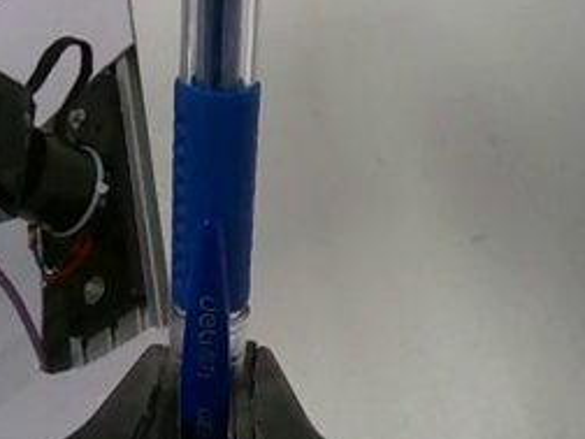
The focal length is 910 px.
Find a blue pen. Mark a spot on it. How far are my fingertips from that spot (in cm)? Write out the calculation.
Where the fingertips would meet: pixel (212, 366), depth ≈ 14.9 cm
Blue pen: pixel (217, 94), depth ≈ 10.7 cm
Forward = object depth − fingertip depth = 10.7 − 14.9 = -4.2 cm
Right of the fingertips ≈ 0.2 cm
Down from the fingertips ≈ -3.6 cm
Straight-line distance = √(forward² + right² + down²) = √((-4.2)² + 0.2² + (-3.6)²) = 5.5 cm
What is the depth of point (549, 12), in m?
0.44
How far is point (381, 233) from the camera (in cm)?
47.0
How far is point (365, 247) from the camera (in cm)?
47.5
